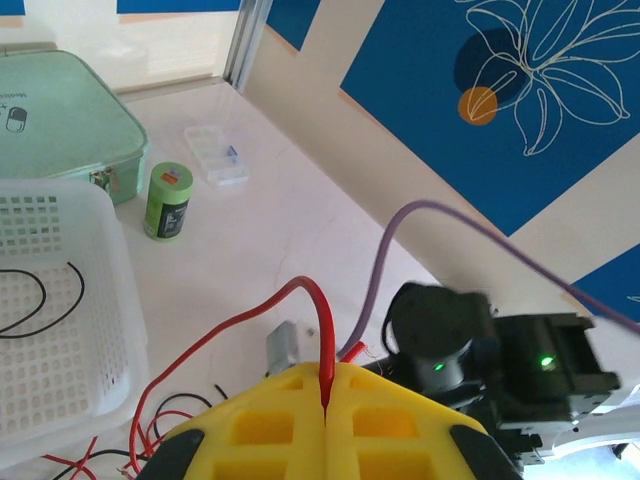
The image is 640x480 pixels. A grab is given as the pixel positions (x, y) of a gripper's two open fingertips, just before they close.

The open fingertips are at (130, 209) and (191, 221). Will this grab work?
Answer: No

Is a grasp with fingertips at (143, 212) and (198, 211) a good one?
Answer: No

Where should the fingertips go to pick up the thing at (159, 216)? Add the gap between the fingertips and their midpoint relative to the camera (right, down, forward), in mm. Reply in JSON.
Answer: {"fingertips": [[139, 185], [197, 199]], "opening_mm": 71, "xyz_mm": [-191, -59, 495]}

